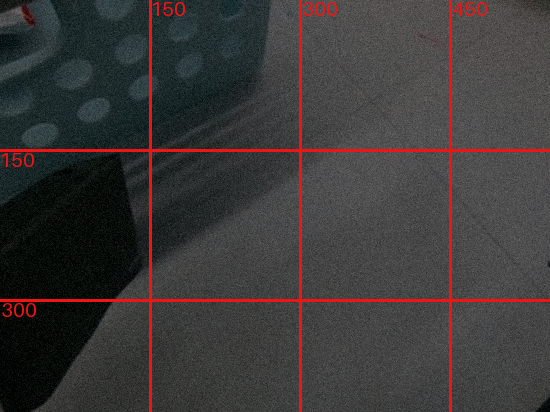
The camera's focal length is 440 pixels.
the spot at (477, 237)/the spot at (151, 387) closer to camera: The spot at (151, 387).
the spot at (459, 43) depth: 0.173m.
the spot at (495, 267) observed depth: 0.135m.
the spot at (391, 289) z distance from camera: 0.131m.
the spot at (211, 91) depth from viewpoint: 0.152m.
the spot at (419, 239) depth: 0.138m.
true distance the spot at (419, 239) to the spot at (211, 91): 0.086m.
